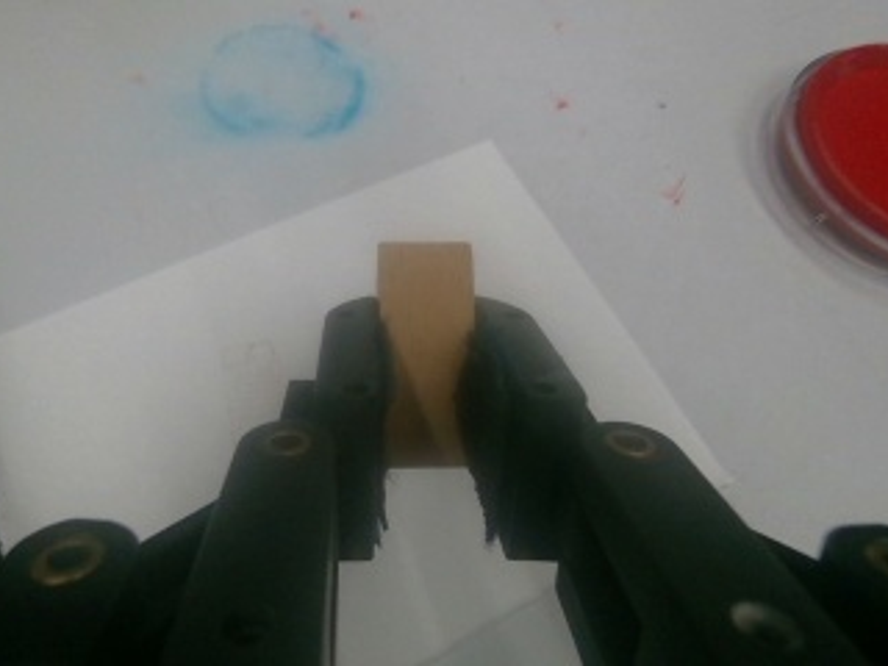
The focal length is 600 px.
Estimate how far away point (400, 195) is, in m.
0.168
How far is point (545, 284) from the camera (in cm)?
16.1
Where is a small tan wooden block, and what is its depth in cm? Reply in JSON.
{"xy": [425, 270], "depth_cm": 10.5}
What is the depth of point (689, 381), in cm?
15.4
